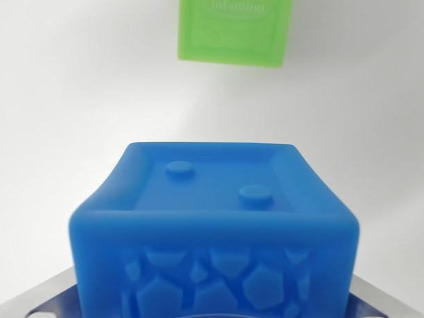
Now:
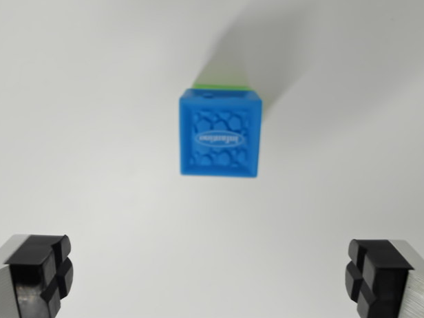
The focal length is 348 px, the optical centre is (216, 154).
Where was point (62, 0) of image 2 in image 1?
out of view
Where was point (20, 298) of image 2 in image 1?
out of view
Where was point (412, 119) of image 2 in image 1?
out of view
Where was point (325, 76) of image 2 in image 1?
out of view
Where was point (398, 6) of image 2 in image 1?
out of view
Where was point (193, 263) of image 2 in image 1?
hidden
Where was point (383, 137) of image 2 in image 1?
out of view
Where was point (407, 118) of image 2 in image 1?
out of view
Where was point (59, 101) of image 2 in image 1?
out of view
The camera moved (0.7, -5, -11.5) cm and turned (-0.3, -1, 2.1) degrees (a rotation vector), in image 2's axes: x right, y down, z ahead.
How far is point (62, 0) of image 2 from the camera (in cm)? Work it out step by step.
In image 1: out of view, so can't triangulate
Depth by eye ≈ 29.9 cm
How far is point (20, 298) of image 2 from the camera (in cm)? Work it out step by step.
In image 1: out of view, so can't triangulate
Depth by eye ≈ 9.1 cm
